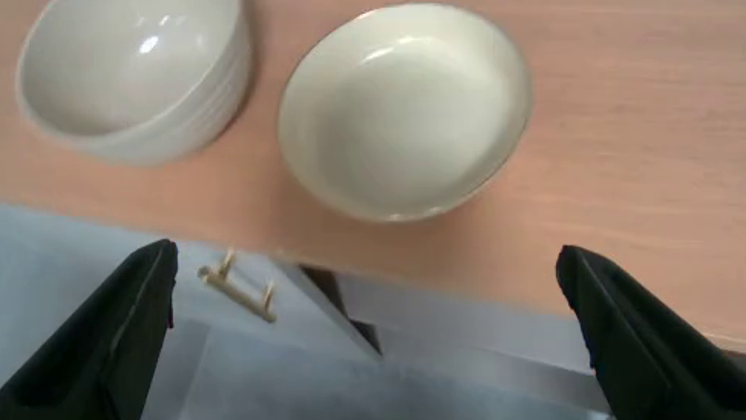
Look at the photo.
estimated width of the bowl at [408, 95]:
14.4 centimeters
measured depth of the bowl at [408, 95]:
31.7 centimeters
